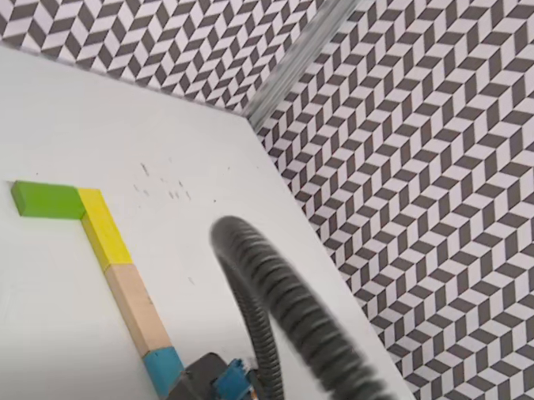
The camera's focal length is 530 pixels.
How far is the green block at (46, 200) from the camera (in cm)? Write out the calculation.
True size ≈ 6.7 cm
Opposite edges: (13, 197), (83, 205)
Apparent size = √((83 − 13)² + (205 − 197)²) = 70 px
Distance = focal length × true size / apparent size = 530 × 6.7 / 70 = 50.7 cm
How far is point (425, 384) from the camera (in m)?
0.800
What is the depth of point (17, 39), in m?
0.647
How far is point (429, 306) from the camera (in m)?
0.794
